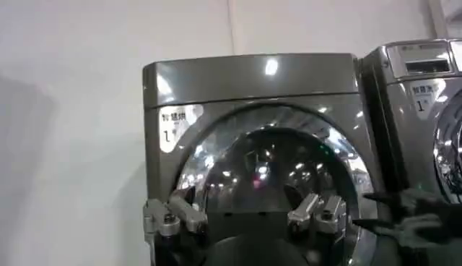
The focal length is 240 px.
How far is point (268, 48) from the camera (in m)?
1.57
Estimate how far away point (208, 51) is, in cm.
151.1
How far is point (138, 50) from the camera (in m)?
1.46
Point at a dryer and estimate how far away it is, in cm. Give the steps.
Location: (262, 166)
Edges: (146, 160), (374, 159)
Span in pixels = sqrt((374 - 146)**2 + (160 - 159)**2) = 228 px
Actual span ~ 65.1 cm
Depth = focal length * actual span / span in pixels = 240 * 65.1 / 228 = 68.5 cm
